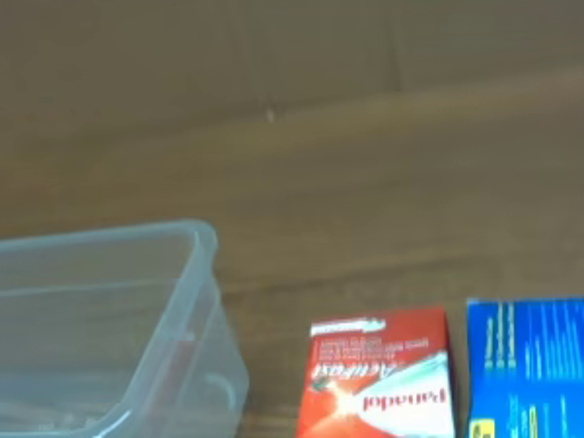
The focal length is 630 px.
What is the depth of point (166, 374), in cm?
24.7
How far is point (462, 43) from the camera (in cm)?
55.2
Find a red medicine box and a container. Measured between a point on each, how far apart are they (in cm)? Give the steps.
Red medicine box: pixel (376, 433), depth ≈ 27.5 cm
Container: pixel (0, 376), depth ≈ 42.7 cm
Offset across the image ≈ 23.2 cm
Depth offset = 42.7 - 27.5 = 15.2 cm
Distance = √(offset across the image² + depth offset²) = √(23.2² + 15.2²) = 27.7 cm
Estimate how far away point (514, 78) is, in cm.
54.5
